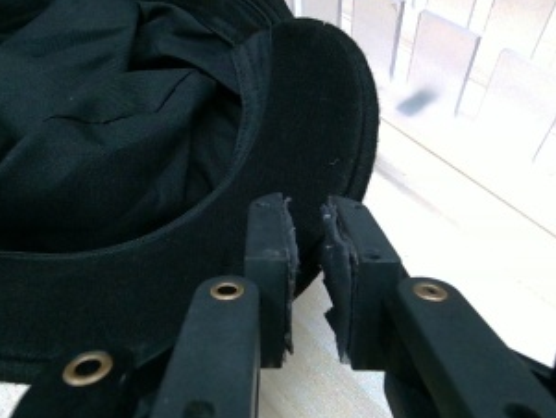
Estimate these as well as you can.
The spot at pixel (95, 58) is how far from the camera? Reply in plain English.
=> Looks like 0.216 metres.
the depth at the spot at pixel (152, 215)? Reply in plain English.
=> The camera is 0.178 metres from the spot at pixel (152, 215).
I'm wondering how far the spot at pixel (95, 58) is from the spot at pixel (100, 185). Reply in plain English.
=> Around 0.089 metres.
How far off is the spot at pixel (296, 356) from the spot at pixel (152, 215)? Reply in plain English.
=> Best guess: 0.086 metres.
